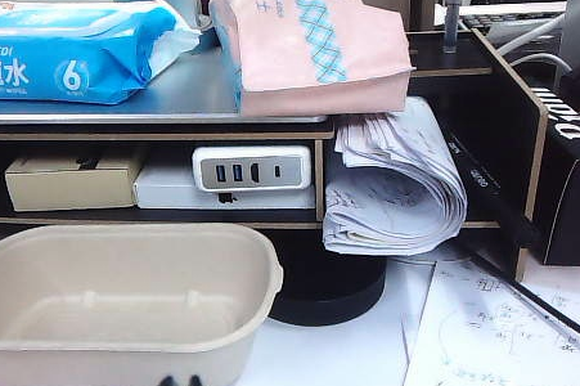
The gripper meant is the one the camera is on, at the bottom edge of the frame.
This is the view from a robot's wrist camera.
Given the blue wipes pack seen at (35, 50) and the pink pack seen at (318, 30), the closer one to the gripper is the pink pack.
Looking through the camera, the beige paper box seen at (109, 318) is about 14.8 inches away.
Along the gripper's pointing direction, the white power strip seen at (251, 166) lies ahead of the fingertips by 10.2 inches.
To line up with the beige paper box seen at (109, 318), the gripper must shift left.
